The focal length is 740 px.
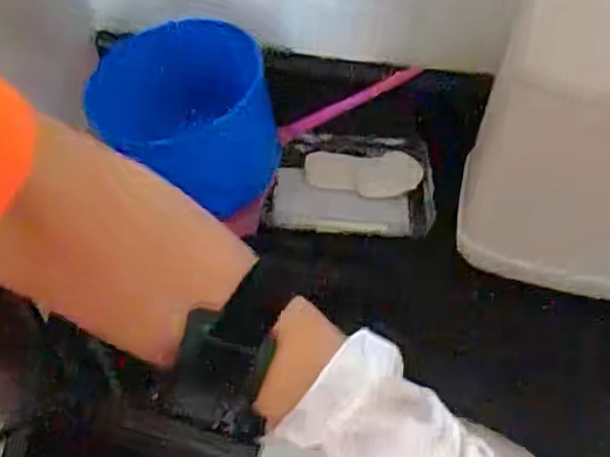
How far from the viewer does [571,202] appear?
0.42 metres

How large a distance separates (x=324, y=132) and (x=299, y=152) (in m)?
0.03

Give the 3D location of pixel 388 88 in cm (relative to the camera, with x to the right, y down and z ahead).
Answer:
(5.4, -8.5, 49.1)

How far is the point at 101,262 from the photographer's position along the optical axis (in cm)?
27.9

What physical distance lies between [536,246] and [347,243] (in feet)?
0.40

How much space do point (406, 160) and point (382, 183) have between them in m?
0.02

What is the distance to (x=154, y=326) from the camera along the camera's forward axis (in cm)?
29.7

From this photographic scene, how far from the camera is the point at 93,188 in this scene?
28.0 centimetres

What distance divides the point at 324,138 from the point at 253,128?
7.4 centimetres

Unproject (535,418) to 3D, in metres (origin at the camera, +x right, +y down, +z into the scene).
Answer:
(0.157, 0.130, 0.485)

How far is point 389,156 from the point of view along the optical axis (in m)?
0.53

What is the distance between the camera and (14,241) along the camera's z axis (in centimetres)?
27.5

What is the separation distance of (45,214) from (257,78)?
0.643 feet

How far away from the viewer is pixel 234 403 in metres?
0.31

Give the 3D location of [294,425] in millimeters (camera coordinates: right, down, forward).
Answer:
(-4, 81, 289)

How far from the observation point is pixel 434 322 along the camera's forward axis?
1.653 ft

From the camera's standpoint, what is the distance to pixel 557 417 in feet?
1.57

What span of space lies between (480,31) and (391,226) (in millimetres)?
180

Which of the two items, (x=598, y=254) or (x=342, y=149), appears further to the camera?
(x=342, y=149)
